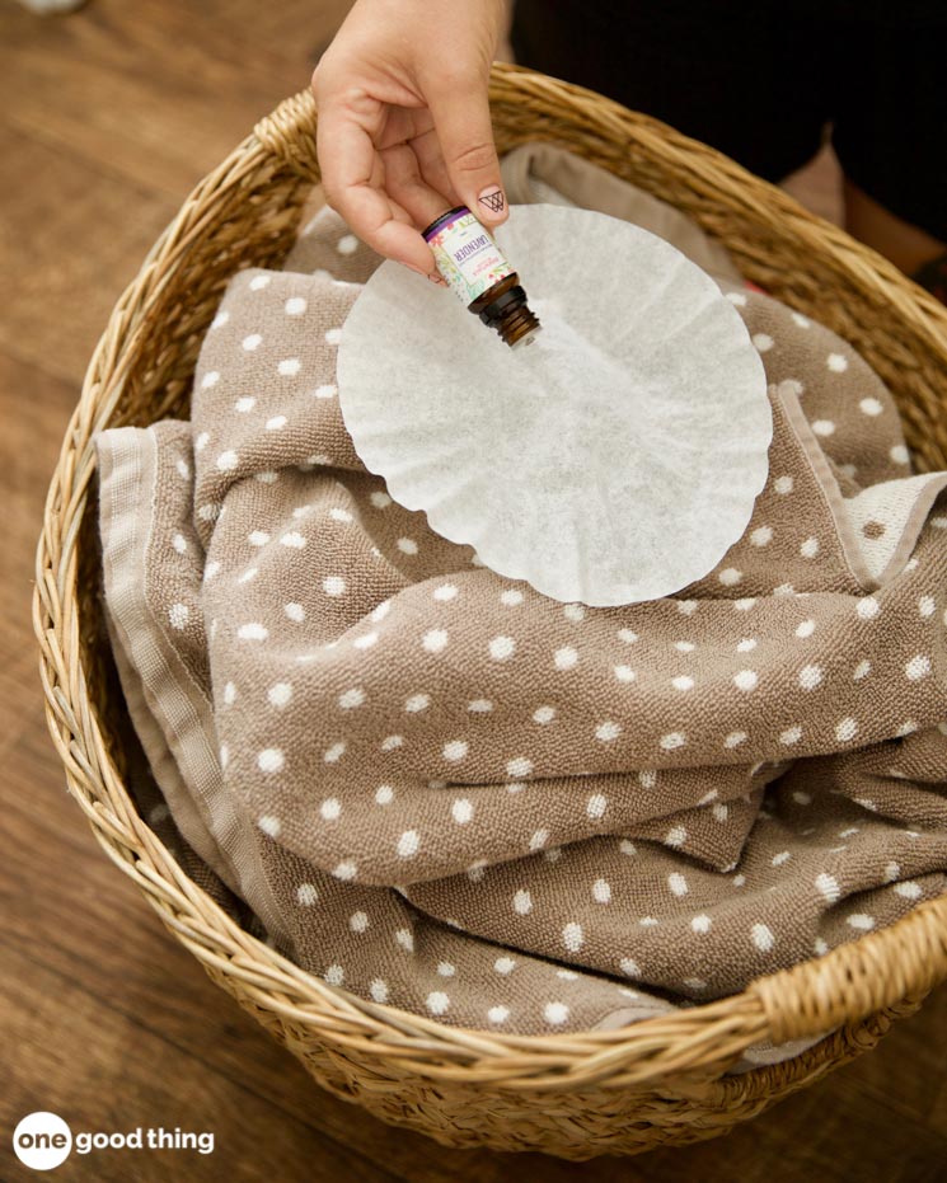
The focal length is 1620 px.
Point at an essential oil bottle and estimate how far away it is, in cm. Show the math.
Location: (481, 275)
Edge pixels: (440, 216), (529, 343)
Apparent size = √((529 − 440)² + (343 − 216)²) = 155 px
Real size ≈ 6.0 cm
Distance from the camera = focal length × real size / apparent size = 1620 × 6.0 / 155 = 62.7 cm
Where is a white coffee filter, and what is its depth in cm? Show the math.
Location: (567, 411)
Edge pixels: (342, 342), (765, 472)
Apparent size = √((765 − 342)² + (472 − 342)²) = 443 px
Real size ≈ 18.2 cm
Distance from the camera = focal length × real size / apparent size = 1620 × 18.2 / 443 = 66.6 cm
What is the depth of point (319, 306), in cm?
69.1
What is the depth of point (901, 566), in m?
0.653
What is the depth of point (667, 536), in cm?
65.3
